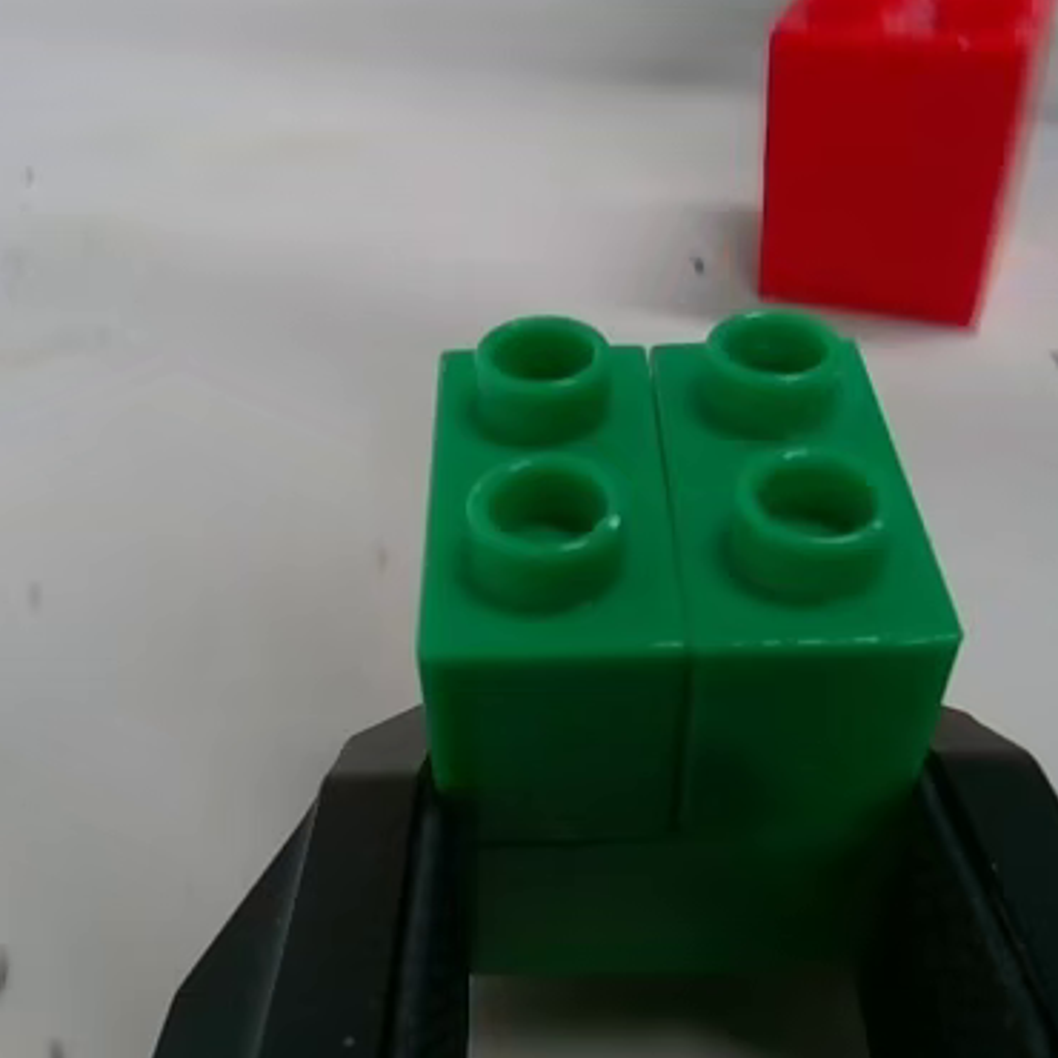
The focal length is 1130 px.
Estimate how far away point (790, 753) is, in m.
0.074
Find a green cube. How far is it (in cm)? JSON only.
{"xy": [664, 601], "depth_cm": 7.2}
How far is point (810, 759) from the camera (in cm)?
7.4
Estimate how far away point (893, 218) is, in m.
0.142
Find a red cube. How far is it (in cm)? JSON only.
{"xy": [902, 144], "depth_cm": 13.6}
